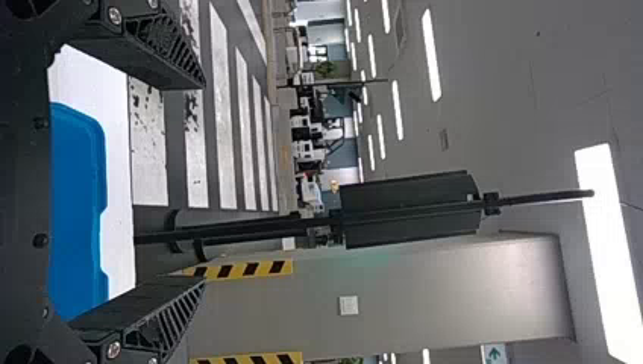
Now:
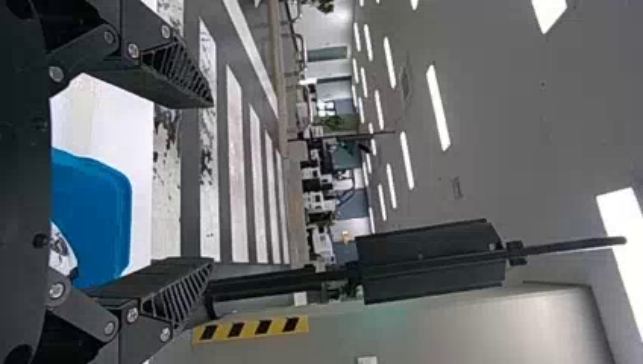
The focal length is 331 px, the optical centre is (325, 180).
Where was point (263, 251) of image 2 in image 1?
[251, 198]
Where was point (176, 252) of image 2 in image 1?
[162, 198]
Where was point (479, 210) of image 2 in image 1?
[465, 161]
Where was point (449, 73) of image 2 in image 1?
[445, 19]
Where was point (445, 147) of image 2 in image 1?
[435, 98]
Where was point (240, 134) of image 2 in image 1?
[226, 79]
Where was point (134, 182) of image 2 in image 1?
[106, 127]
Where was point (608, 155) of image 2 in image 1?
[592, 111]
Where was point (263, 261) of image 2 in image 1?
[251, 208]
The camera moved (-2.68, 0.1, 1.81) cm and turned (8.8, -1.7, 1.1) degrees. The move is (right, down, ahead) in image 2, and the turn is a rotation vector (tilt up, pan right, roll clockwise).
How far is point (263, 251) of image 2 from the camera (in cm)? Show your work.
Match in image 1: (251, 198)
Lens distortion: small
With the camera's turn undone = (251, 198) rotated by (-8.8, 1.7, -1.1) degrees = (261, 251)
Parallax in x = 261 - 263 = -2 px, too small to triangulate
Estimated depth ≈ 447.0 cm
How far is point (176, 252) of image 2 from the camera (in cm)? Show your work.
Match in image 1: (162, 198)
Lens distortion: small
With the camera's turn undone = (162, 198) rotated by (-8.8, 1.7, -1.1) degrees = (172, 252)
Parallax in x = 172 - 176 = -4 px, too small to triangulate
Estimated depth ≈ 222.0 cm
